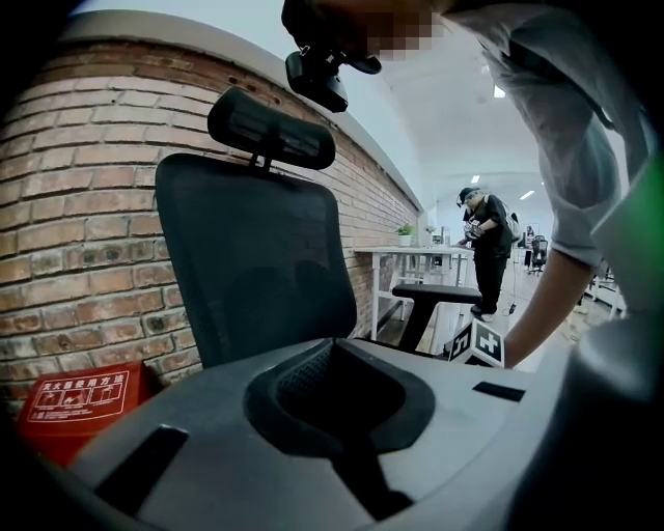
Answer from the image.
Which is nearer to the camera, would you say: the spot at (426, 272) or the backrest seen at (259, 259)?
=> The backrest seen at (259, 259) is in front.
Distance between the backrest seen at (259, 259) and the spot at (367, 288) please
Use cm. Roughly is fine.
=> Straight line: 93 centimetres.
What's the range from the camera to the spot at (333, 127)? Use cm. Roughly is fine.
=> Roughly 75 centimetres from the viewpoint.
How far do you reckon the spot at (225, 224) is from the spot at (210, 198)? Use cm. Roughly is fine.
=> It's about 7 centimetres.
